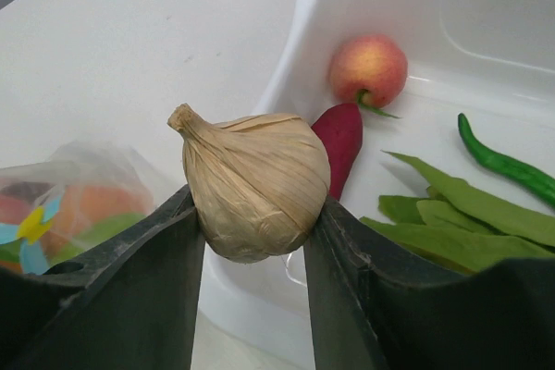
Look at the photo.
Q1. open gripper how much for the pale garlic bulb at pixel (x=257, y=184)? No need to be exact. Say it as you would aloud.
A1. Four centimetres.

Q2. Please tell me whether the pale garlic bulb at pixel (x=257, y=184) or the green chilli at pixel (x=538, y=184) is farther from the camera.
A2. The green chilli.

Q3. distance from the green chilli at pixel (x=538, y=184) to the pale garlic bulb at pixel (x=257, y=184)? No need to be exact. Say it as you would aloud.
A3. Thirty-four centimetres.

